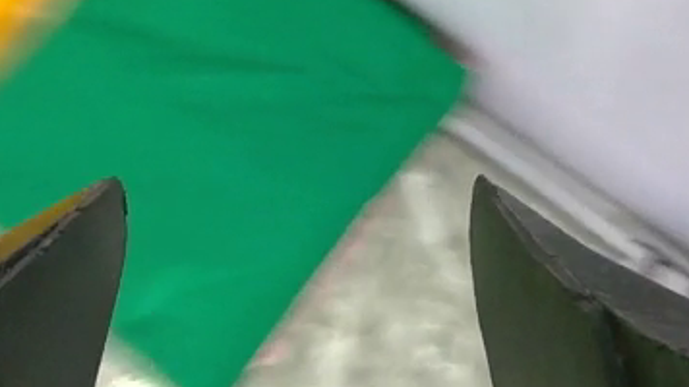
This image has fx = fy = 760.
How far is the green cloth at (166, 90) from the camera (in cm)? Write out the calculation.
True size: about 19.4 cm
Endpoints: (74, 11), (338, 239)
Size in the image = sqrt((338 - 74)^2 + (239 - 11)^2) = 349 px
Depth = focal length * true size / size in the image = 760 * 19.4 / 349 = 42.2 cm
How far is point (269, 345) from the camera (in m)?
0.43
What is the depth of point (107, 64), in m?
0.42
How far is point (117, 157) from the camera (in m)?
0.41
